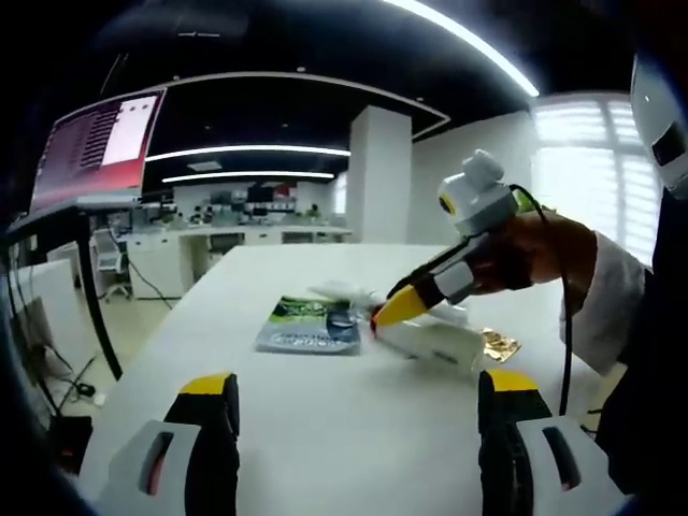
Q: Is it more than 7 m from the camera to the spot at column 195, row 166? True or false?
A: False
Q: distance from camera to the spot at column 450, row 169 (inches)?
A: 119.9 in
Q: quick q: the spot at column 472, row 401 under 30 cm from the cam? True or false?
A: True
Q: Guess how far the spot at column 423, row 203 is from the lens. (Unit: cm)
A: 377.3 cm
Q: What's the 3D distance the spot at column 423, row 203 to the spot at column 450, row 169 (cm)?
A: 86.9 cm
